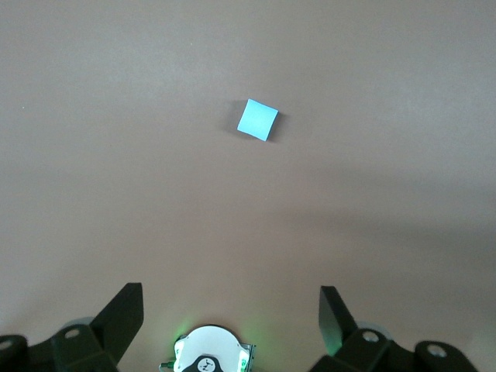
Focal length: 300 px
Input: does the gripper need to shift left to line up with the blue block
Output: no
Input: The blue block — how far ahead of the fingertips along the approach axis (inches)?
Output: 16.3 inches
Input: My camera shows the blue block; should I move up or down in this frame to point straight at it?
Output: up
